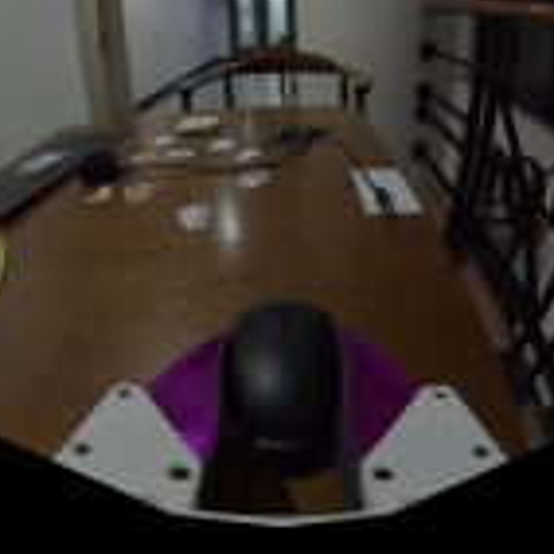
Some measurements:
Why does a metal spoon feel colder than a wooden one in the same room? Metal conducts heat away from your hand faster than wood does.
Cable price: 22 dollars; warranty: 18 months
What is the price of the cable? 22 dollars
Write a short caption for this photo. A gripper holds a black computer mouse over a wooden table scattered with stickers and a cable.
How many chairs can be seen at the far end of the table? There is one chair at the far end.
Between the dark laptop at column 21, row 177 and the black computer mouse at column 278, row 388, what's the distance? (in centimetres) 53.9 cm
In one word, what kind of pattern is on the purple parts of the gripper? Ridged
